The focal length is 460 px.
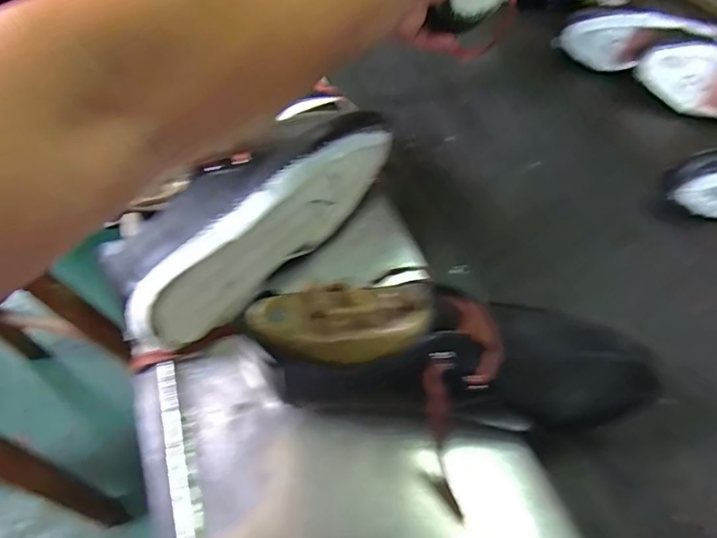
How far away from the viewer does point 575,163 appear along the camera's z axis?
55.4 cm

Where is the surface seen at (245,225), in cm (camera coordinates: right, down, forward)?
(-8.1, -3.1, 33.2)

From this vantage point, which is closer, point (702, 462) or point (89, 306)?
point (702, 462)

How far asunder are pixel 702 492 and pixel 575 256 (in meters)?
0.215

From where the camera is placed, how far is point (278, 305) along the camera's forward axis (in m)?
0.287

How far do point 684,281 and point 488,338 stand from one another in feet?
0.988

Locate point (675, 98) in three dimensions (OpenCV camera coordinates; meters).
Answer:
(0.413, -0.222, 0.602)

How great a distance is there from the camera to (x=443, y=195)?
21.24 inches

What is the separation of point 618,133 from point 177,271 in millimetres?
595

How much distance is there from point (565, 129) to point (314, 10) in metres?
0.439

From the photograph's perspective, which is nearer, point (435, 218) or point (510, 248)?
point (510, 248)

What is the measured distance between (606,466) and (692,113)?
0.501 m

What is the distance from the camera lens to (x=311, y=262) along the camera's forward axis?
0.413m

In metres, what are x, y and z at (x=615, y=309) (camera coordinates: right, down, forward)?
(0.236, 0.037, 0.423)

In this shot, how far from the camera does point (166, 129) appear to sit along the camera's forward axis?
229 mm

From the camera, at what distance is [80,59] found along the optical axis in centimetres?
19.9

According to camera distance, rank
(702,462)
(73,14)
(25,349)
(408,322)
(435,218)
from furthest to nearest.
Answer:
(25,349), (435,218), (702,462), (408,322), (73,14)

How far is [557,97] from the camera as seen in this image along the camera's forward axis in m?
0.671

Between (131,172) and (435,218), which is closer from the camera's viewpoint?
(131,172)

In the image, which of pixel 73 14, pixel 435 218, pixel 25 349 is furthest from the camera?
pixel 25 349

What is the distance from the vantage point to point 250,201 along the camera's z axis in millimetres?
336

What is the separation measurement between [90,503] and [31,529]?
12.3 cm

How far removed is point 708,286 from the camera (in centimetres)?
44.7
